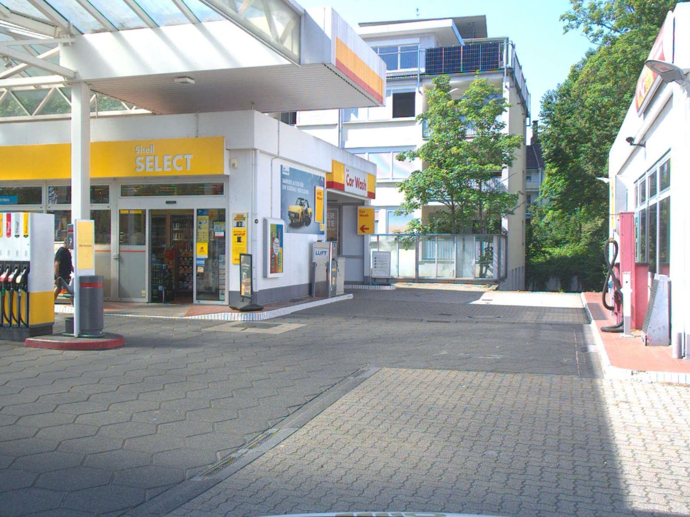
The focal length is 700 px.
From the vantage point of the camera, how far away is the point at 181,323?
13602mm

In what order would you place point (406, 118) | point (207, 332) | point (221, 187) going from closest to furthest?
1. point (207, 332)
2. point (221, 187)
3. point (406, 118)

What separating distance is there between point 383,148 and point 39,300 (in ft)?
79.3

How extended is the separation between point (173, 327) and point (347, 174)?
10.00 metres

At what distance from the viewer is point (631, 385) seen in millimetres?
7871

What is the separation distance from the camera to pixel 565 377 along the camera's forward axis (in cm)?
830

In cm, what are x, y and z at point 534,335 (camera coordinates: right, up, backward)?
(323, -126, -1187)

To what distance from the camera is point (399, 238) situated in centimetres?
3035

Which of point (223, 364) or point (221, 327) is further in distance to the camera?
point (221, 327)

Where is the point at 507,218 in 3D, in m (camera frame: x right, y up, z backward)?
(7.43, 1.76, -31.70)

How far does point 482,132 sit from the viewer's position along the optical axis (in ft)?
94.7

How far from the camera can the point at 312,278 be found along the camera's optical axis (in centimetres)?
1947

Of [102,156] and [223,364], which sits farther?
[102,156]

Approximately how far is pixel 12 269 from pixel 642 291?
1066 centimetres

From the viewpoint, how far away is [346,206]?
25471 mm

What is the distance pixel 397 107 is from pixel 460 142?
1054 cm

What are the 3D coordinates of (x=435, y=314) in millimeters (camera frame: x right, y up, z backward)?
(2146, -1274, -16547)

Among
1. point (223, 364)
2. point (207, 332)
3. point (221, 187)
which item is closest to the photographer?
point (223, 364)

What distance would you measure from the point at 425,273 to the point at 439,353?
22828 millimetres

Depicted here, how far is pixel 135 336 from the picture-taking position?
461 inches

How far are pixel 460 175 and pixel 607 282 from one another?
15595mm

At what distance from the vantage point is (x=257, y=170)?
616 inches

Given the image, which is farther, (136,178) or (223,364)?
(136,178)
